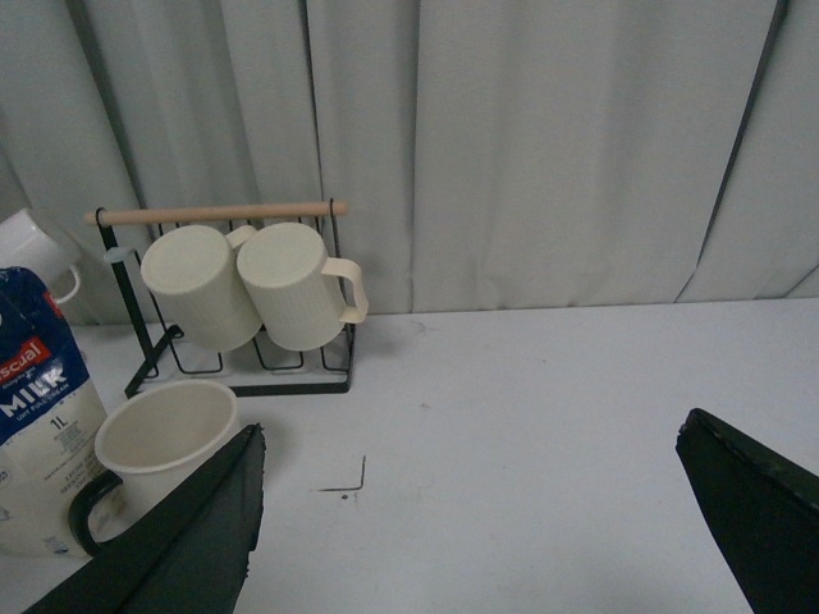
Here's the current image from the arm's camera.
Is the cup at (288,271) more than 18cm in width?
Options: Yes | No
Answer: No
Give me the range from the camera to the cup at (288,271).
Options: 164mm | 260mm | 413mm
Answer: 413mm
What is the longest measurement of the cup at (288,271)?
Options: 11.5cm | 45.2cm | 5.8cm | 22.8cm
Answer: 11.5cm
